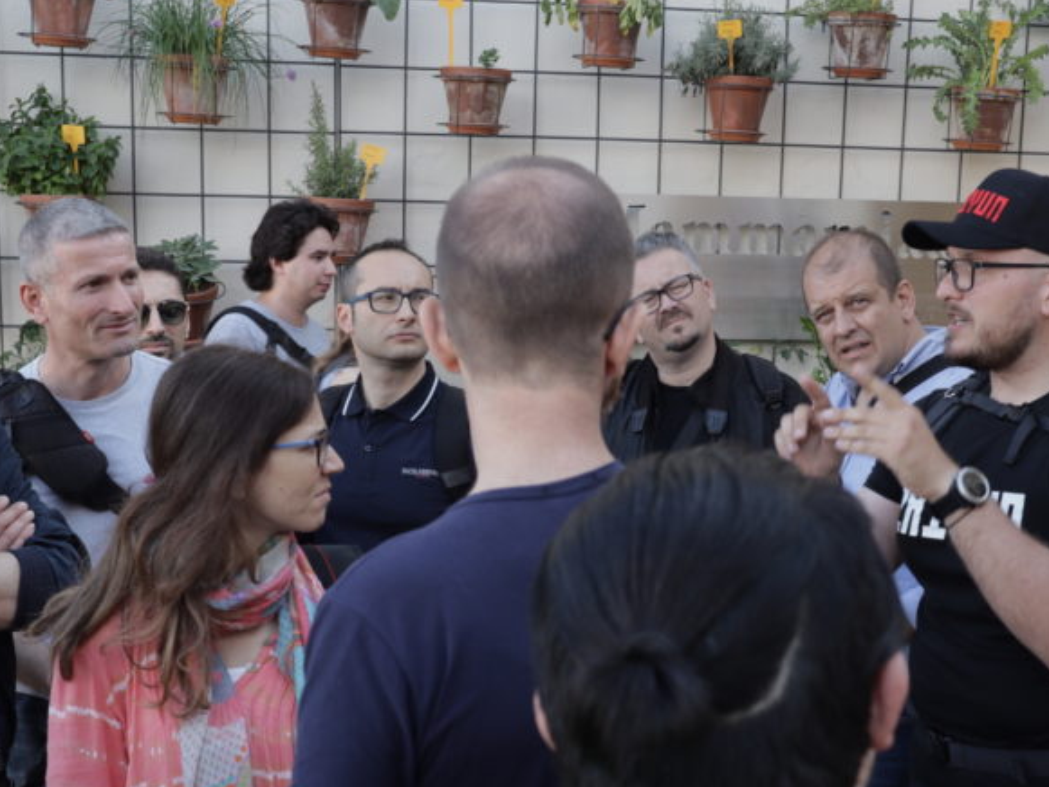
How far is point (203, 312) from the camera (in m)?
6.594
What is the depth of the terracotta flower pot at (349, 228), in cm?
656.2
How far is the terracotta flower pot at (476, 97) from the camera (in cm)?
649.6
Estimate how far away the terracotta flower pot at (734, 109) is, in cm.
663.3
